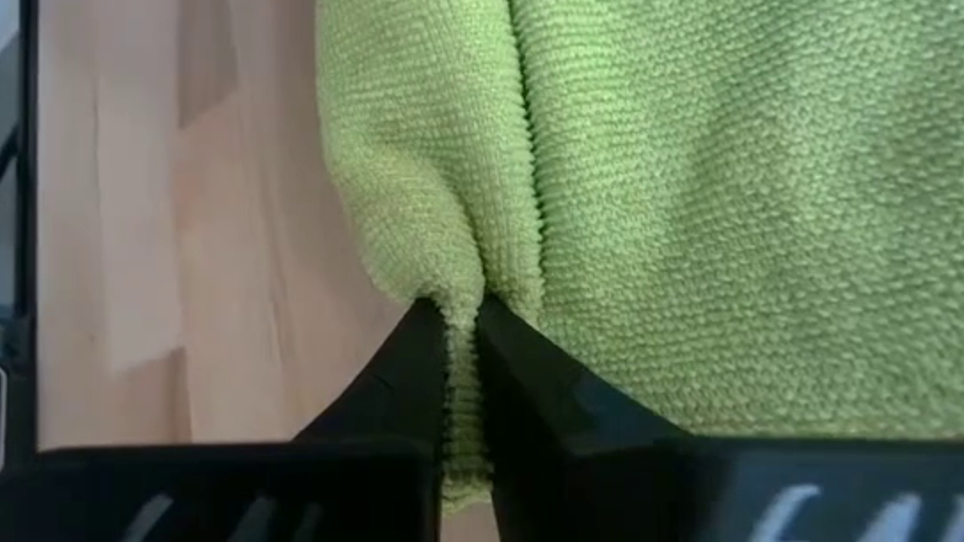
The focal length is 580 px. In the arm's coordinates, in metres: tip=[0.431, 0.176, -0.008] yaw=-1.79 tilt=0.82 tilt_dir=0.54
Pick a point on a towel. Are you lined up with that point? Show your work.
Towel: at (455, 317)
Where the gripper would land if lowered straight down: (469, 324)
Offset right in the picture ≈ 0.006 m (measured parallel to the ground, though from here the point appears left of the landing spot)
Offset up in the picture ≈ 0.000 m
Picture right, in the arm's axes = (cos(yaw), sin(yaw)) = (cos(-1.79), sin(-1.79)) = (-0.217, -0.976)
Picture up, in the arm's axes = (-sin(yaw), cos(yaw)) = (0.976, -0.217)
Move = offset right × picture right + offset up × picture up = 0.006 × (-0.217, -0.976) + 0.000 × (0.976, -0.217) = (-0.001, -0.006) m
Target = tip + move = (0.431, 0.176) + (-0.001, -0.006) = (0.430, 0.170) m
Length of the move = √((-0.001)² + (-0.006)²) = 0.006 m
Lined up (within 0.02 m)? 0.006 < 0.02, so yes
